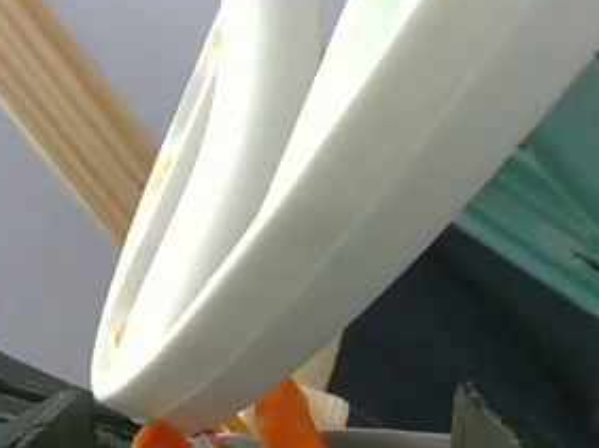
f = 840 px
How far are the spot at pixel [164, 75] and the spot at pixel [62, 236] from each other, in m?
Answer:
That's roughly 0.182 m.
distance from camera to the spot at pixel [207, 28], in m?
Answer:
Close to 0.646 m.
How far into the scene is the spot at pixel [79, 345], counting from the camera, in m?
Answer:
Somewhere near 0.790 m.
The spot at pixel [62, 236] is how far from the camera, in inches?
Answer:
I'd estimate 31.0 in.
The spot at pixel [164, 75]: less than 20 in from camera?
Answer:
Nope.
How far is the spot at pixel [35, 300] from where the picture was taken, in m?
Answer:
It's roughly 0.770 m from the lens.
